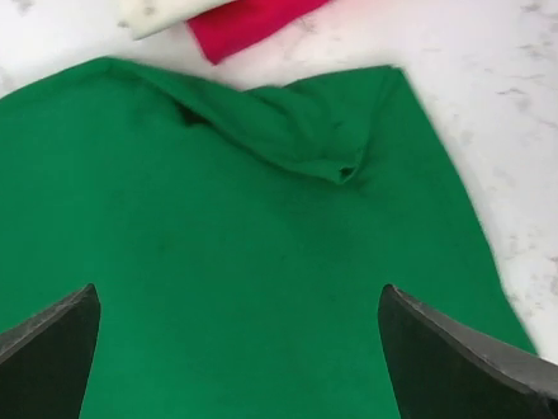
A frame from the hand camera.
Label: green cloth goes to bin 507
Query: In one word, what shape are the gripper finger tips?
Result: Pointed
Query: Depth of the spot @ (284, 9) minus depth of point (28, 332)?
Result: ~223 millimetres
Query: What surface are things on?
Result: They are on a pale, marbled surface with greyish patches.
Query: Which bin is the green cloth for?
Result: Bin 507
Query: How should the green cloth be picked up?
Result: Pinch it gently at a raised fold or edge and lift slowly so it doesn't bunch up.
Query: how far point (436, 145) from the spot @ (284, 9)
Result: ~131 millimetres
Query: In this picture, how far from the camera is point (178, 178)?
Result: ~337 millimetres
